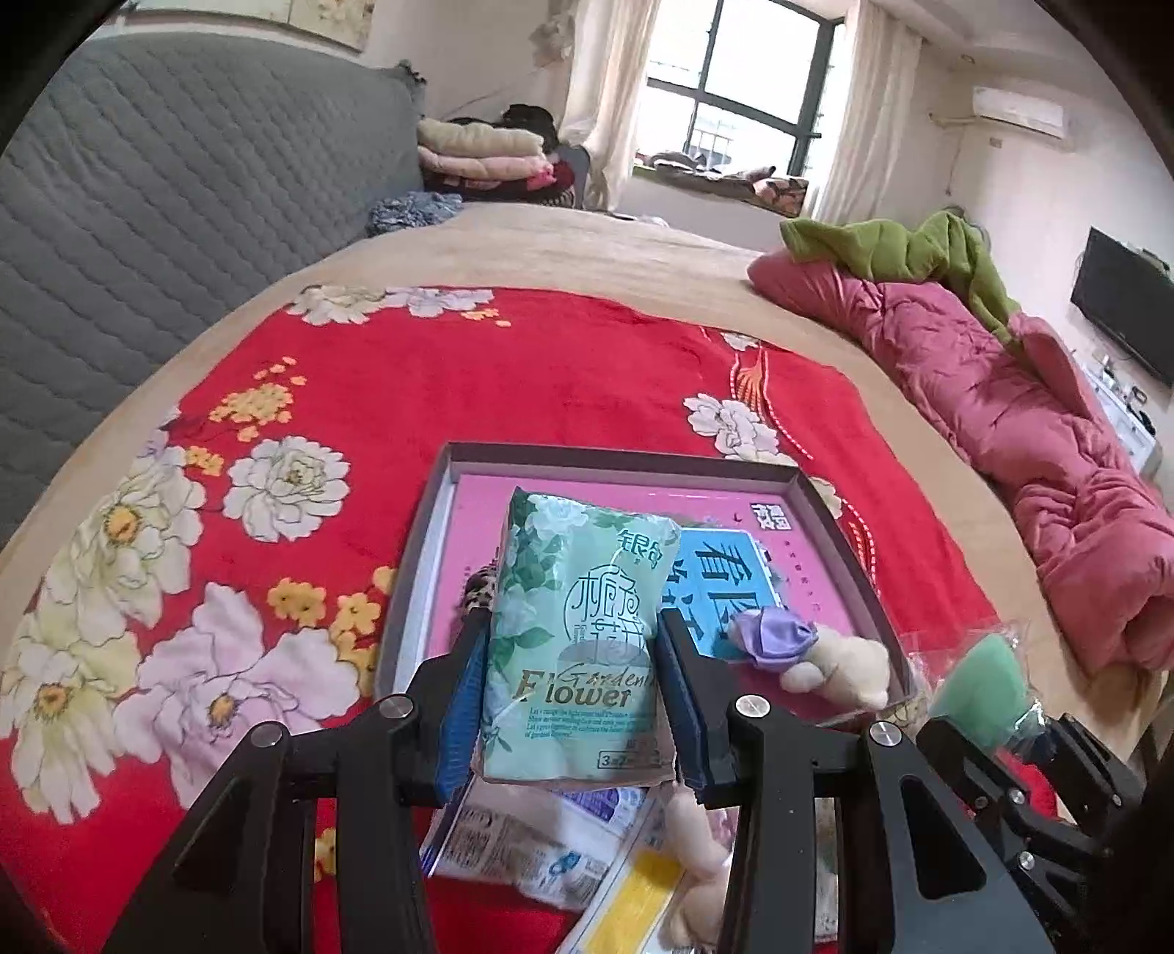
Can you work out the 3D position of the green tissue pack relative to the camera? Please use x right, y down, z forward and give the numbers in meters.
(-0.001, 0.047, 0.096)
